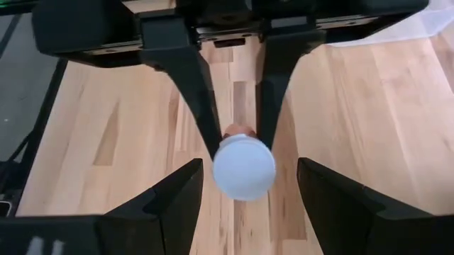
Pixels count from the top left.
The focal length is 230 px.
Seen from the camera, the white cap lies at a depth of 0.10 metres.
